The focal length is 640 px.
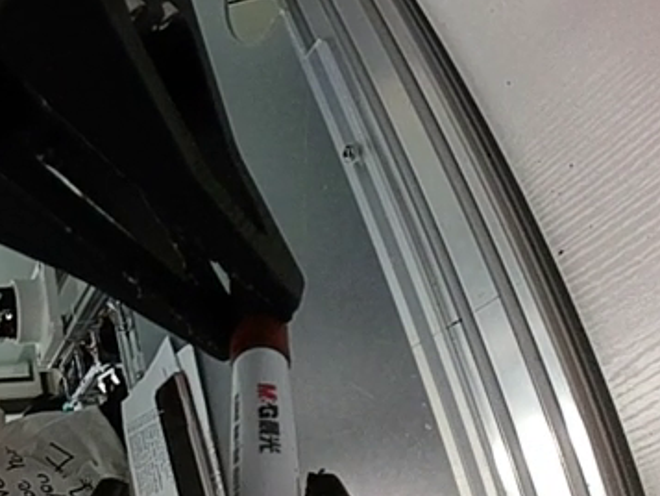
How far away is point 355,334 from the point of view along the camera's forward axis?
40.3 centimetres

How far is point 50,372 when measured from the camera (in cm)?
102.8

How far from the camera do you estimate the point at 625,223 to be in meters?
0.263

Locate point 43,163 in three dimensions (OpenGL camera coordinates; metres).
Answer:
(-0.053, 0.015, -0.108)

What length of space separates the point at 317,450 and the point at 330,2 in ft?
1.014

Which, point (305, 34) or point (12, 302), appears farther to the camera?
point (12, 302)

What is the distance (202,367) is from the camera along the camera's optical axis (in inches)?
22.50

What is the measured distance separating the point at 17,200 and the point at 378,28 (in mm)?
313

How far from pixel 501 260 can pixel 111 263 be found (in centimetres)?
23.5

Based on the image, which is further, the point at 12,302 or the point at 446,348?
the point at 12,302

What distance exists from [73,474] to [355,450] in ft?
2.372

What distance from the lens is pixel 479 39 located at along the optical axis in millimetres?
321

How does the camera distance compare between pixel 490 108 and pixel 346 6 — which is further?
pixel 346 6

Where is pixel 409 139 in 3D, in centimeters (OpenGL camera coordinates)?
(4.6, 6.0, -35.6)

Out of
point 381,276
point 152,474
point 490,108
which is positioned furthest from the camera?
point 152,474

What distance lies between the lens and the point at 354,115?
39.0 cm

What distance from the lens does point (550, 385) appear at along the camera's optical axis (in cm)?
28.8

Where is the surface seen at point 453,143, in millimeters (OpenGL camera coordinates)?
(66, 54, -332)

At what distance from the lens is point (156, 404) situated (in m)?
0.643

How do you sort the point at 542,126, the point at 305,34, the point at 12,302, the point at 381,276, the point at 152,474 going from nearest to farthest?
1. the point at 542,126
2. the point at 381,276
3. the point at 305,34
4. the point at 152,474
5. the point at 12,302

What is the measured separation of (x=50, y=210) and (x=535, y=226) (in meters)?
0.251

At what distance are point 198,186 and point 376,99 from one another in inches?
11.45

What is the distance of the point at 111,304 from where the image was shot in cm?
77.0
